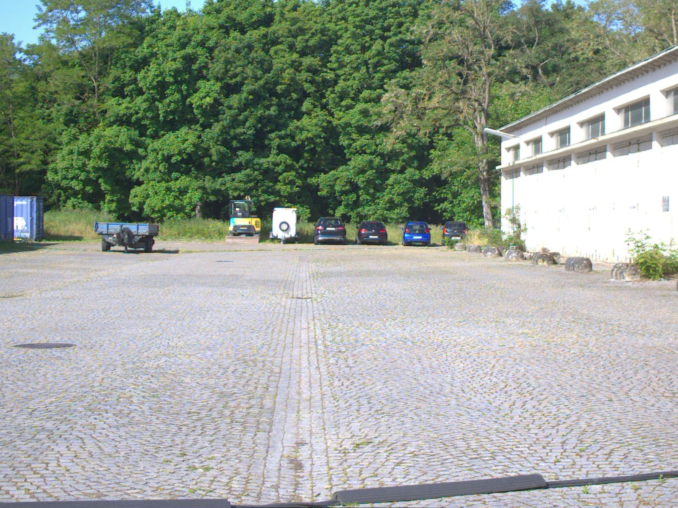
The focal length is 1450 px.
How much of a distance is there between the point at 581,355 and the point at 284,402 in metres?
4.62

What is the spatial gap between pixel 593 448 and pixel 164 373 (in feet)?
18.2

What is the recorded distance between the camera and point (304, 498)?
827cm

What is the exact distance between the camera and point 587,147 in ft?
162

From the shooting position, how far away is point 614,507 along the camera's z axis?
25.4 feet

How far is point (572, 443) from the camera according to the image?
981cm

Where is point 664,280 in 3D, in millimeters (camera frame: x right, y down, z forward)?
(7281, 597, 32511)

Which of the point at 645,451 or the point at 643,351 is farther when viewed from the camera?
the point at 643,351

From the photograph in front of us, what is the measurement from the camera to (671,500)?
779 centimetres

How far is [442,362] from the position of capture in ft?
50.6

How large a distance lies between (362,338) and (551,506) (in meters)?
10.7

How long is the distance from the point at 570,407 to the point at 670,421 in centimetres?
99

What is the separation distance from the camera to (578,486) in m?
8.24

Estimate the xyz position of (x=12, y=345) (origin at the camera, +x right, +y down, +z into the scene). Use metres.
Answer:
(-3.82, 1.06, 16.94)

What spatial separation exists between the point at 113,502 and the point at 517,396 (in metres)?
5.20

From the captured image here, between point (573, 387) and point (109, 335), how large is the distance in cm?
730

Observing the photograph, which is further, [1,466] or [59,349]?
[59,349]

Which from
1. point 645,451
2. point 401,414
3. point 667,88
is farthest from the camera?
point 667,88

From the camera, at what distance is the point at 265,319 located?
2223 cm

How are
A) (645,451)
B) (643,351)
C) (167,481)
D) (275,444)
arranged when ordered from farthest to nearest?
(643,351) → (275,444) → (645,451) → (167,481)

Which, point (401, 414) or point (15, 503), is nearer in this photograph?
point (15, 503)

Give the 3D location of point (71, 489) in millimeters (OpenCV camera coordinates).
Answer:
(-1476, 1293, 8021)

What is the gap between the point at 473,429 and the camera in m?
10.6
